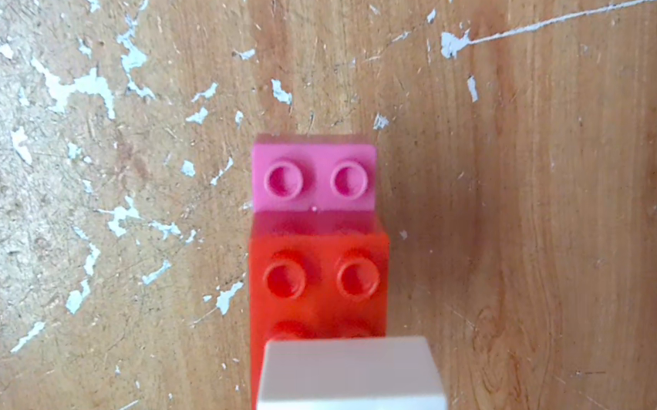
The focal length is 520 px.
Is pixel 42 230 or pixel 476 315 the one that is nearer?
pixel 42 230

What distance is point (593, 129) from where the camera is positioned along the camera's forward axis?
0.767ft

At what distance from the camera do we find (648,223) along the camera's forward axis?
0.811 ft

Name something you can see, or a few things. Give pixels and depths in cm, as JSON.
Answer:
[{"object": "white brick", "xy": [349, 390], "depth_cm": 8.8}, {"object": "red brick", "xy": [318, 280], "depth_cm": 11.6}, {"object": "pink brick", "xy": [315, 174], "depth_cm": 13.0}]

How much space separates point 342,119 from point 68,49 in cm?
11.2

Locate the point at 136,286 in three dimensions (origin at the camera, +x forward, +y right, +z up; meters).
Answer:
(0.235, -0.084, -0.033)

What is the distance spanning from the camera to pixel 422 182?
234 mm

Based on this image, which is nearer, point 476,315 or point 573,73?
point 573,73

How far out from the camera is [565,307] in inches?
10.02

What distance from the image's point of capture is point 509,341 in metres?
0.26

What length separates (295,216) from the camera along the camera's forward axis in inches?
4.97

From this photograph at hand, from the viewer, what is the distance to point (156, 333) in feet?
0.79

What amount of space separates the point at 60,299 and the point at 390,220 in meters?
0.15

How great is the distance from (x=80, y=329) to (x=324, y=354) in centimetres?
17.9

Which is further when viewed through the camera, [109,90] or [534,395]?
[534,395]

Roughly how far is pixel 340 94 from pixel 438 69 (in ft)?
0.14

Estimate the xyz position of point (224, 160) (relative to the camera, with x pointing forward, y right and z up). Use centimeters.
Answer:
(22.5, -4.4, 1.8)

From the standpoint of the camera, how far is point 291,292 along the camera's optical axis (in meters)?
0.11
